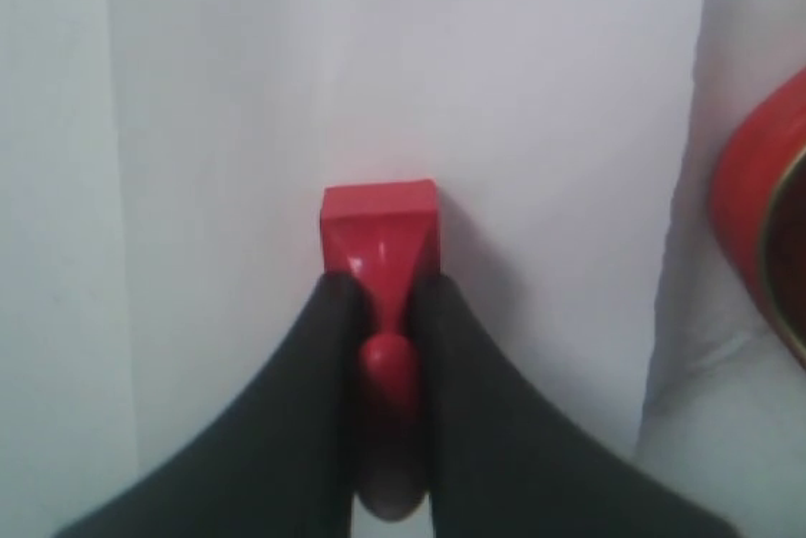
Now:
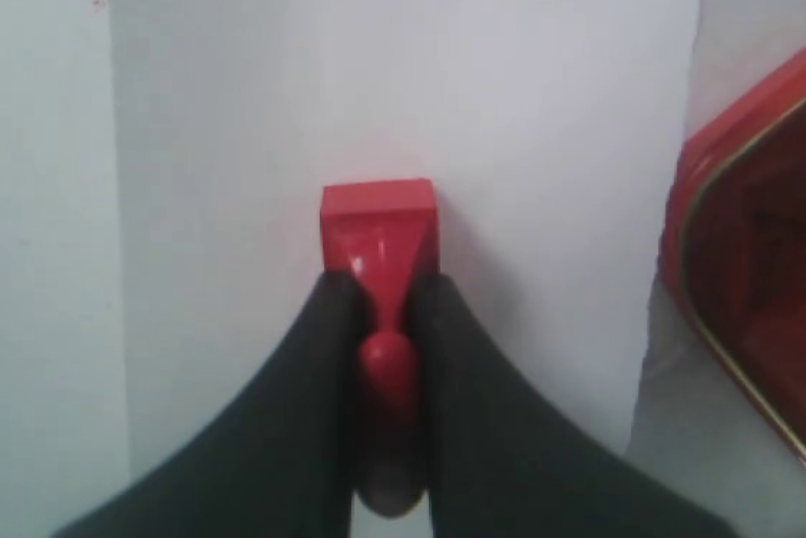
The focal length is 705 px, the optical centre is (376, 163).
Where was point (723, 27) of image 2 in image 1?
out of view
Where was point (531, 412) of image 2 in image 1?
on the gripper
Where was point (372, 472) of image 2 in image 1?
on the gripper
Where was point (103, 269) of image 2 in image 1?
[57, 225]
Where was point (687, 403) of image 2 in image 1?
out of view
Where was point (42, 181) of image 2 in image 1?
out of view
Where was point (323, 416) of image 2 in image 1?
on the gripper
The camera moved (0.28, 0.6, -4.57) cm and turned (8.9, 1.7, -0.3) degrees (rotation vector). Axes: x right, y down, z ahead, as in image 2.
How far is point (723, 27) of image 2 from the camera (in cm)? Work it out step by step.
Match in image 1: out of view, so can't triangulate
Depth ≈ 16.5 cm
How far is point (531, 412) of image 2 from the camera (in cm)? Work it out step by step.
Match in image 1: it moves with the camera, so can't triangulate
Depth ≈ 7.6 cm
